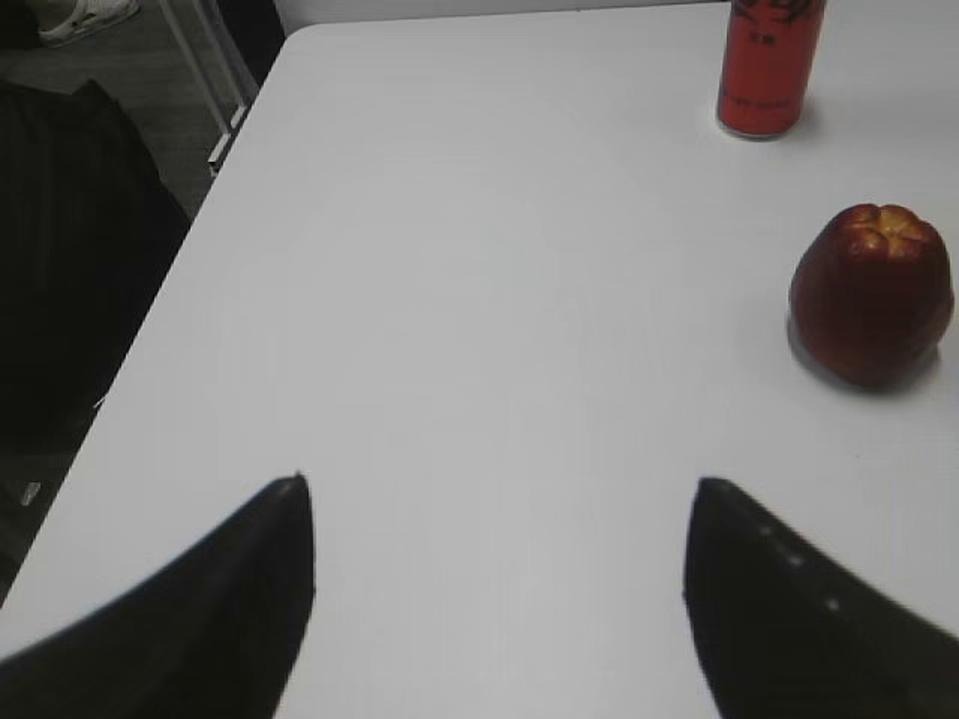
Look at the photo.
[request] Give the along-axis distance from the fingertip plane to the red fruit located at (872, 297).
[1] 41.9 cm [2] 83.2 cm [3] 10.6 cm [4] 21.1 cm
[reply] [4] 21.1 cm
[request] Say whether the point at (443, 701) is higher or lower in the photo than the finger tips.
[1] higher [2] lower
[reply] [2] lower
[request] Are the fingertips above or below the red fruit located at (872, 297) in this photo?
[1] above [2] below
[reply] [2] below
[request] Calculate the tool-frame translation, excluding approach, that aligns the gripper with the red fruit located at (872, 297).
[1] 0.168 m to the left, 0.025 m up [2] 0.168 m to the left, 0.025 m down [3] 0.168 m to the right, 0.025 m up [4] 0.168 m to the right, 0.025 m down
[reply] [4] 0.168 m to the right, 0.025 m down
